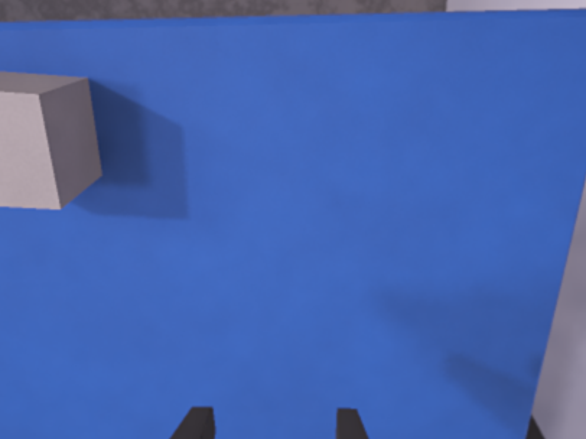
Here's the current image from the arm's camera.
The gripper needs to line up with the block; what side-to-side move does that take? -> Left: 0.074 m.
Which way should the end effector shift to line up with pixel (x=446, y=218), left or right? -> Right.
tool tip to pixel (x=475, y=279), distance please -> 0.114 m.
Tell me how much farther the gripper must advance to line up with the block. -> 0.051 m.
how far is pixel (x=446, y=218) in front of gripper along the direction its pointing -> 0.087 m.
